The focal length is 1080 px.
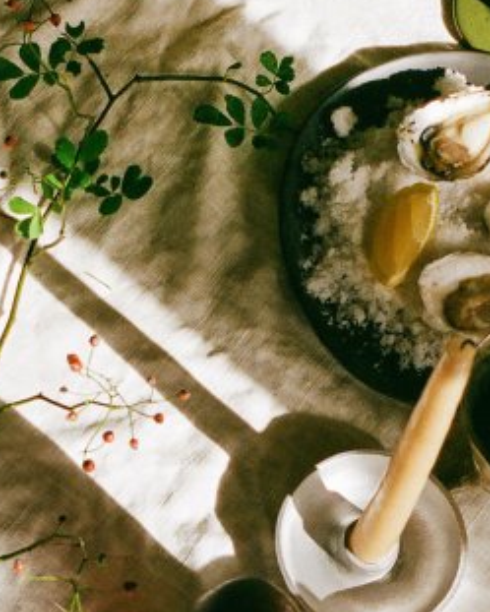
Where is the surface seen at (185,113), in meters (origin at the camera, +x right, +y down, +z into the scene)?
(-0.05, -0.15, 0.89)

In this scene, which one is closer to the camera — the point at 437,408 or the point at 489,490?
the point at 437,408

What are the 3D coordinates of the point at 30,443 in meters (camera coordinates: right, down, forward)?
(-0.16, 0.10, 0.80)

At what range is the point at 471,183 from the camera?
83 cm

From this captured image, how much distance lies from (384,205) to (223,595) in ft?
0.99

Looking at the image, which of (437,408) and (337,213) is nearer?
(437,408)

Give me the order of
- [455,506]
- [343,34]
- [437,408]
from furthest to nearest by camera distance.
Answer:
1. [343,34]
2. [455,506]
3. [437,408]

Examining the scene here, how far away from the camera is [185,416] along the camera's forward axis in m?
0.82

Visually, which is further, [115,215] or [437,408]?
[115,215]

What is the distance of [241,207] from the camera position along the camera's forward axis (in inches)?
34.2

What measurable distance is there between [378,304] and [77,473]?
0.25 metres

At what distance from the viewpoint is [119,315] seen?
2.76 feet

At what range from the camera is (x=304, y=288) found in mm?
804

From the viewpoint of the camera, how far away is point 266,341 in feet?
2.76

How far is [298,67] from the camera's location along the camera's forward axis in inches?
35.8

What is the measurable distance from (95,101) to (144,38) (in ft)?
0.22

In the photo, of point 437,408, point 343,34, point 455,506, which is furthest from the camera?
point 343,34

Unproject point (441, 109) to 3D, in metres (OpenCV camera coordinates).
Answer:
(0.14, -0.14, 0.81)

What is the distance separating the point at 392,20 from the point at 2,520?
0.51 metres

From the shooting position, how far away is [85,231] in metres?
0.85

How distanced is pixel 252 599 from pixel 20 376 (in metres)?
0.26

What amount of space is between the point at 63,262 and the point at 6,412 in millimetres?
126

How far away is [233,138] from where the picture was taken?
86 cm
